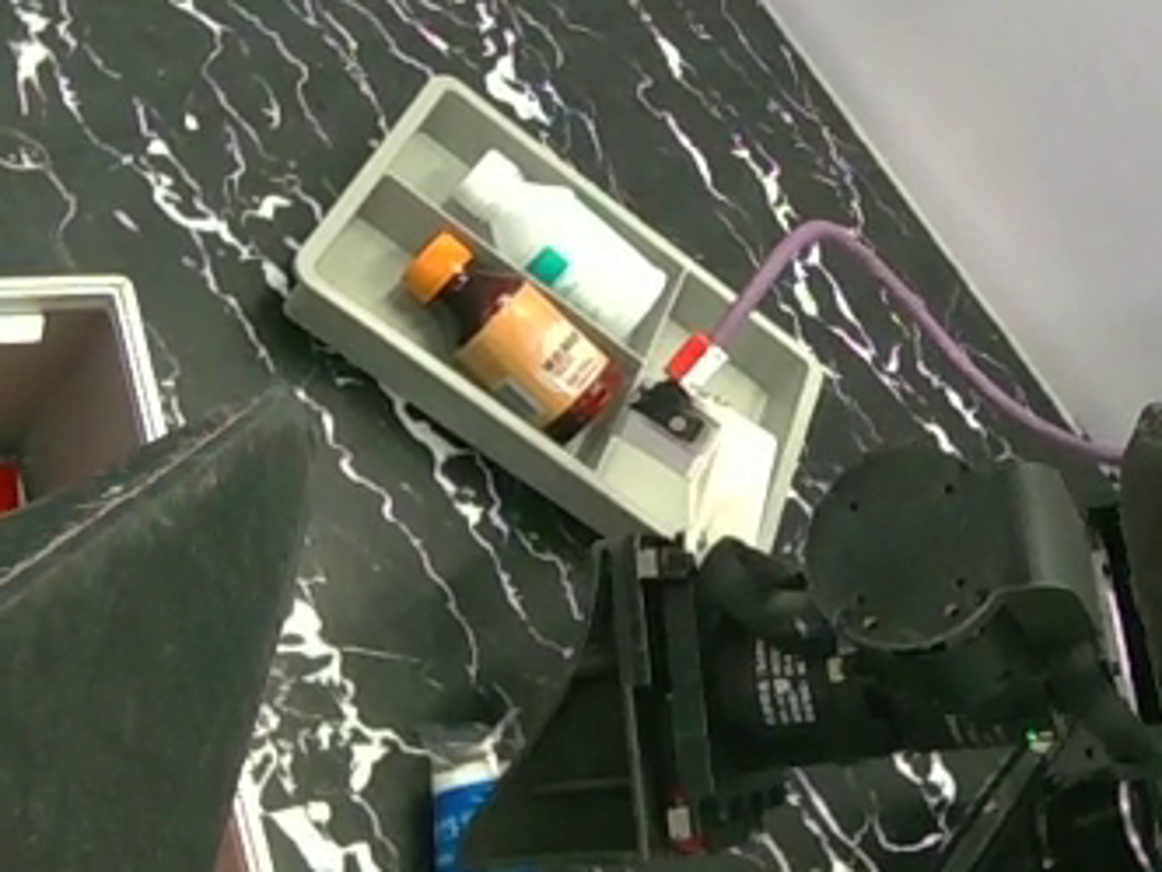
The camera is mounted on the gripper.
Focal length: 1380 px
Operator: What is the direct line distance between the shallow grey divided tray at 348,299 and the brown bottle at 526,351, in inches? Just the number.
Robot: 3.1
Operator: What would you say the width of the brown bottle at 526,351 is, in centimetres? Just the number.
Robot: 4.5
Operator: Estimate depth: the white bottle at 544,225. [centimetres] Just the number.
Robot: 60.7
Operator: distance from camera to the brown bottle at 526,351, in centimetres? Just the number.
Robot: 56.5
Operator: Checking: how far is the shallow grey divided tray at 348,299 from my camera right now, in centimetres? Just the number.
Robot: 56.9
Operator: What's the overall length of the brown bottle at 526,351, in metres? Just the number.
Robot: 0.101
